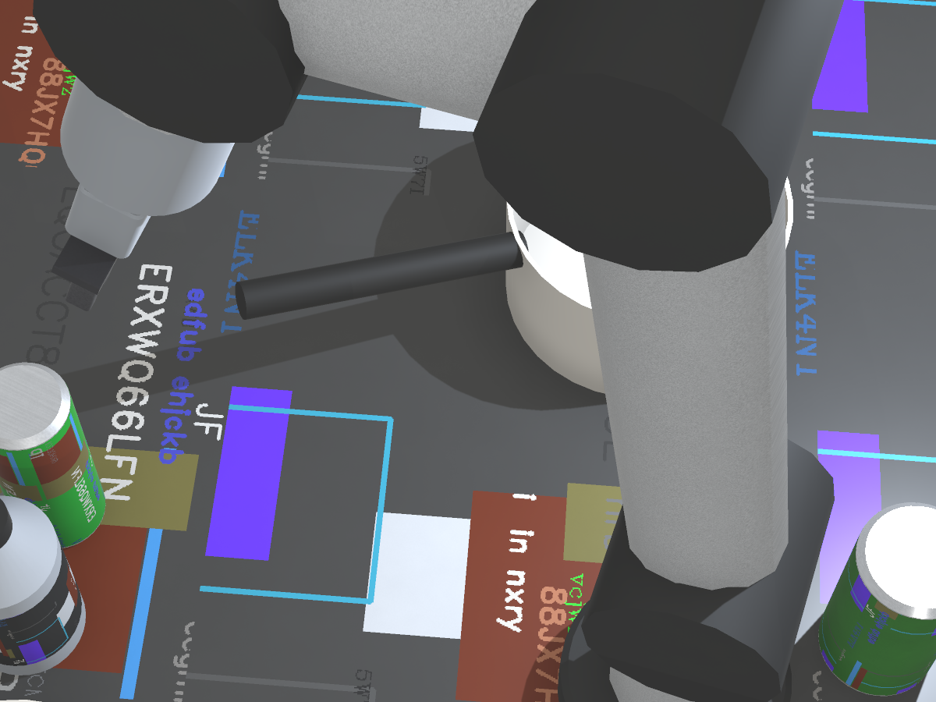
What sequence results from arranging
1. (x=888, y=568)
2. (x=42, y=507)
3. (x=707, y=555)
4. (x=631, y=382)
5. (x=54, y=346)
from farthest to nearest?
(x=54, y=346), (x=42, y=507), (x=888, y=568), (x=707, y=555), (x=631, y=382)

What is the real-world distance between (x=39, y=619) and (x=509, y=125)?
1.783ft

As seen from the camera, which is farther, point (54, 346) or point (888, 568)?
point (54, 346)

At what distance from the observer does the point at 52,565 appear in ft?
3.318

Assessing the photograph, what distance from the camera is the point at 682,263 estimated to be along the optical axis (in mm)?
624

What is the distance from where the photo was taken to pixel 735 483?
0.789 metres

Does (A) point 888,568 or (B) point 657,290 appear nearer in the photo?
(B) point 657,290

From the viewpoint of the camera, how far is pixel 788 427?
3.833ft

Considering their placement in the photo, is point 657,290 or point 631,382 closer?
point 657,290

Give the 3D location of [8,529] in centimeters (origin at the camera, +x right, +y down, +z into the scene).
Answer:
(-23.6, 9.1, 98.4)

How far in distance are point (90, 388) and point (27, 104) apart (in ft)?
0.741

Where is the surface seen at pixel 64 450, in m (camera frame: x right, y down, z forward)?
(-0.217, 0.054, 1.032)

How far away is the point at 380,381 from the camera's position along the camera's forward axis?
46.46 inches

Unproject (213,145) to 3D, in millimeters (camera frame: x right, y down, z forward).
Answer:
(-100, -80, 750)

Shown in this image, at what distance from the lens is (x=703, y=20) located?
568mm

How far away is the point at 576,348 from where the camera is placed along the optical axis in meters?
1.144

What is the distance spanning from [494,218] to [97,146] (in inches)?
20.26

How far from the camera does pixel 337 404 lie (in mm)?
1172

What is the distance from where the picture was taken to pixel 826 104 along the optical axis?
4.239 feet

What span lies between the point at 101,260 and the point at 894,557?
44.2 centimetres

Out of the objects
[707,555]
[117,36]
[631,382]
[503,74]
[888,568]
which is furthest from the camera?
[888,568]

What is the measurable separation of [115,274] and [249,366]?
11.1cm

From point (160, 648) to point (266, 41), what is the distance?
21.30 inches
